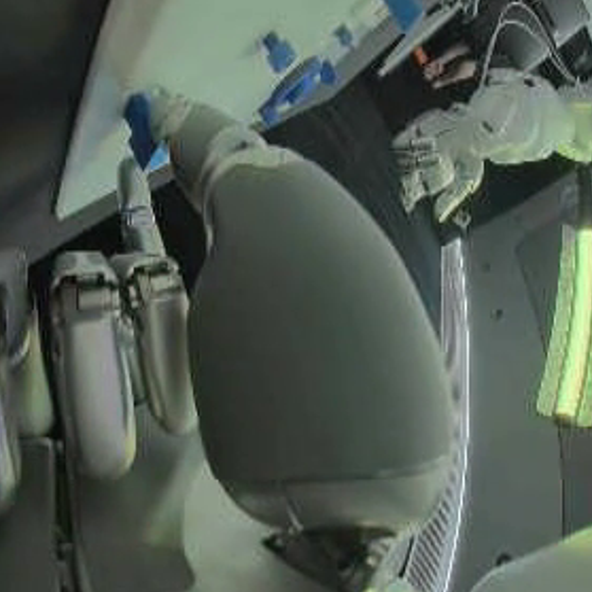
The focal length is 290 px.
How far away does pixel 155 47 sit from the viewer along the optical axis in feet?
0.210

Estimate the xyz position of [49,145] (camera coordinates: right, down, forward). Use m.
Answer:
(-0.101, -0.048, 0.081)

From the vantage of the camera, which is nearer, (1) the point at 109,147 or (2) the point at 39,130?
(2) the point at 39,130

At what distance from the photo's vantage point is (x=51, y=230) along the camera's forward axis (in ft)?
0.493

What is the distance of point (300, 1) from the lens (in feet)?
0.340

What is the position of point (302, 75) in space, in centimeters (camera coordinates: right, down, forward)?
(1.4, -16.4, 23.9)

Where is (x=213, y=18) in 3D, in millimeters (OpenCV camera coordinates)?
(-23, -72, 71)

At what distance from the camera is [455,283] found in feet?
7.639

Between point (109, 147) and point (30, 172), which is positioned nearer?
point (30, 172)

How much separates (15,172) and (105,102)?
1.98 inches

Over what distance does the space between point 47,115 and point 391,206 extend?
2016 mm

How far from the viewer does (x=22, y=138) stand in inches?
2.55

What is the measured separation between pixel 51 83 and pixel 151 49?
0.125 ft

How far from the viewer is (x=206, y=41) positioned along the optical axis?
82 mm

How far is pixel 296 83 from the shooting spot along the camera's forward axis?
0.244 m

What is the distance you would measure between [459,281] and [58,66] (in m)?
2.684

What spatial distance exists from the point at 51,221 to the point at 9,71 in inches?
5.14

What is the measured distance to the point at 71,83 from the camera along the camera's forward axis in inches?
2.58

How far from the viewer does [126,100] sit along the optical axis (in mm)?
89

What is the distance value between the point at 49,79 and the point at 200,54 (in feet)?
0.186
